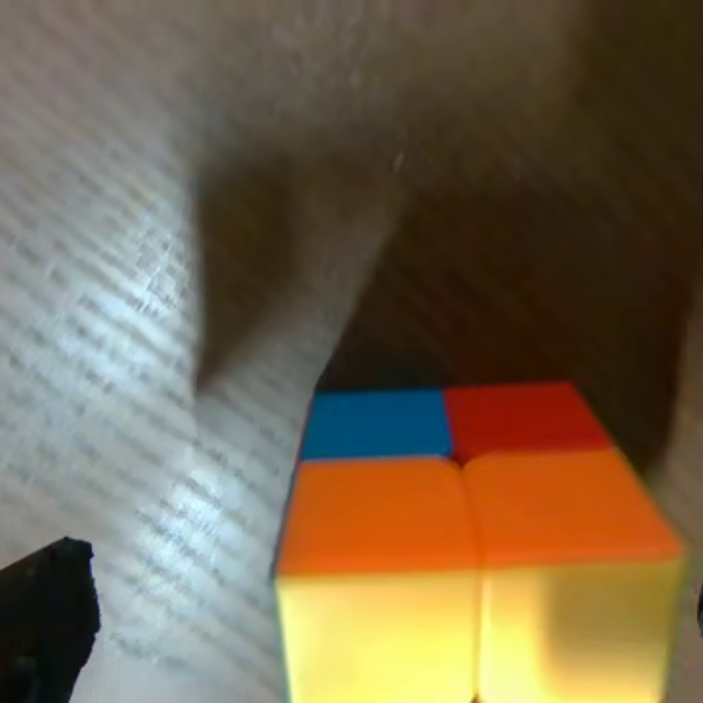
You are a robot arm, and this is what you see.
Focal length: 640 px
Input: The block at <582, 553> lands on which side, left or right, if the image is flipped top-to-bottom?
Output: right
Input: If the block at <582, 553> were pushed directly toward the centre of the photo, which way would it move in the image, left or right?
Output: left
